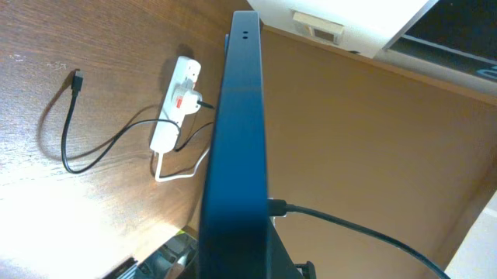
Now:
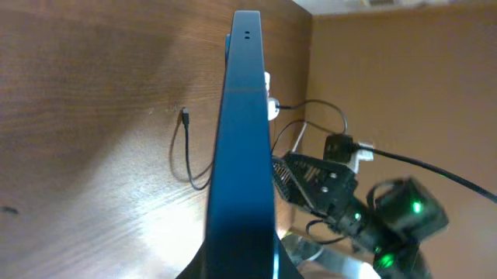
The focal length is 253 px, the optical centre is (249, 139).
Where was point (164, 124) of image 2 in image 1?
[39, 81]
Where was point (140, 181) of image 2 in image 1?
out of view
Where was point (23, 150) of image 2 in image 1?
out of view
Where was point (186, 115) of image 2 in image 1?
[79, 79]
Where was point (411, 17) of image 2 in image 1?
[344, 58]
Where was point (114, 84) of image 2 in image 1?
out of view
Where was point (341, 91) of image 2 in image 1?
[269, 104]
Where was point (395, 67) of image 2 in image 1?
[320, 98]
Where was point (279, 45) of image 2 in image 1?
[220, 39]
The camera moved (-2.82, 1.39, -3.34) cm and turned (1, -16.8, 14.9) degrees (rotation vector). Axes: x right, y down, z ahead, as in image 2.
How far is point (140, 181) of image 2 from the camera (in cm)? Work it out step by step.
In image 1: out of view, so can't triangulate
Depth ≈ 35.7 cm
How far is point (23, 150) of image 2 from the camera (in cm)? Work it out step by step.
In image 1: out of view, so can't triangulate
Depth ≈ 23.6 cm
